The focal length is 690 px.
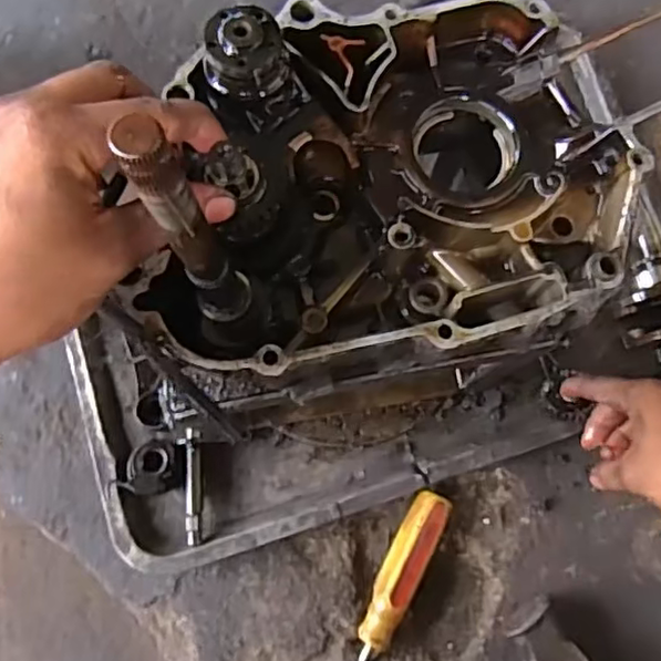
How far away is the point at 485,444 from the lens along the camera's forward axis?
52.9 cm

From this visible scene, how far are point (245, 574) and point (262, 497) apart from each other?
0.056 m

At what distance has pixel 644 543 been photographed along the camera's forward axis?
0.532 m

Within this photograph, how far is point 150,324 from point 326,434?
0.901ft

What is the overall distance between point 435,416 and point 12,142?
1.284 ft

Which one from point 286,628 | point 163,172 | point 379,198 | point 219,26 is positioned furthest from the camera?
point 286,628

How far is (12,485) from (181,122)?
1.298 feet

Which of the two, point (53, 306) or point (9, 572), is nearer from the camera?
point (53, 306)

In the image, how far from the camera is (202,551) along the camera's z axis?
516mm

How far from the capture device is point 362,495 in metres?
0.527

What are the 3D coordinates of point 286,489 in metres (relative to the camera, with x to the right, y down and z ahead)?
(-0.033, 0.121, 0.542)

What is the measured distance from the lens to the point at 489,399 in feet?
1.803

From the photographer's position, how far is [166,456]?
1.712 feet

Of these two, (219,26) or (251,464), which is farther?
(251,464)

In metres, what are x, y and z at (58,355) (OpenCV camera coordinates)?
(-0.217, 0.019, 0.567)

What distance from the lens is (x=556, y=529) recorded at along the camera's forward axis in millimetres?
536

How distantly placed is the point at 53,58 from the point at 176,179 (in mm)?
540

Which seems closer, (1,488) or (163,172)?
(163,172)

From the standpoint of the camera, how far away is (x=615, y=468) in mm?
463

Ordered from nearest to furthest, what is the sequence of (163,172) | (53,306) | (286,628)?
(163,172) < (53,306) < (286,628)

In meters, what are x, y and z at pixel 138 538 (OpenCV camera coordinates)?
(-0.139, 0.151, 0.526)

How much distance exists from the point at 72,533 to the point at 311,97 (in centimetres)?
39.5

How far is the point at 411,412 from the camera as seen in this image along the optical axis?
54.8 cm
